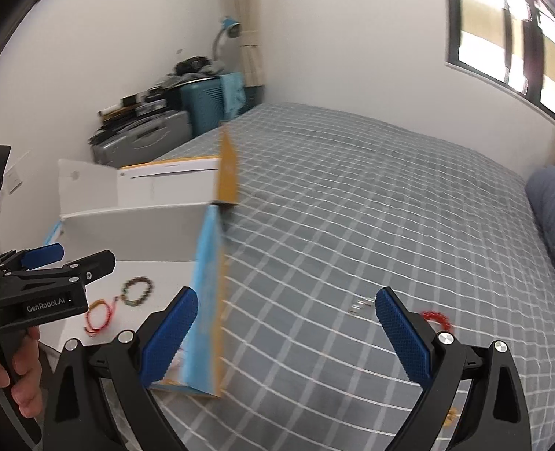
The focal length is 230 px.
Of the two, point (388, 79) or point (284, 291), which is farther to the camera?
point (388, 79)

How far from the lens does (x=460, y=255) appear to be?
37.7 cm

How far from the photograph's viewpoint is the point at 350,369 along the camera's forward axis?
0.764ft

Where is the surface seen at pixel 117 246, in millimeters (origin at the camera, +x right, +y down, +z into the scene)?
(-297, 38, 340)

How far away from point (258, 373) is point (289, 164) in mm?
592

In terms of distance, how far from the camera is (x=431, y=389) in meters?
0.039

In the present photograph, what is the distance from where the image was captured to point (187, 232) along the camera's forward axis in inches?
12.98

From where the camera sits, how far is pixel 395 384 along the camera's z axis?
204 millimetres

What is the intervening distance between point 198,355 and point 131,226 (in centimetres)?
24.6

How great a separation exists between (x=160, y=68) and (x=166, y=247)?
1.068 metres

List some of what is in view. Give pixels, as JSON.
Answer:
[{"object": "red bracelet", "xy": [434, 318]}]

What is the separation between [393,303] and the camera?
0.287 ft

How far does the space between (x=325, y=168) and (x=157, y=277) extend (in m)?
0.555

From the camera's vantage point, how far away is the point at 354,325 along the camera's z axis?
0.924 feet

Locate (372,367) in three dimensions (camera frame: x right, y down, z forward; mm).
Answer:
(120, 183, 228)

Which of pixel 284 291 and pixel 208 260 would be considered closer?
pixel 208 260

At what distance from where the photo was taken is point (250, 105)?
1192mm

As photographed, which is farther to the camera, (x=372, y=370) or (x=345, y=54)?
(x=345, y=54)
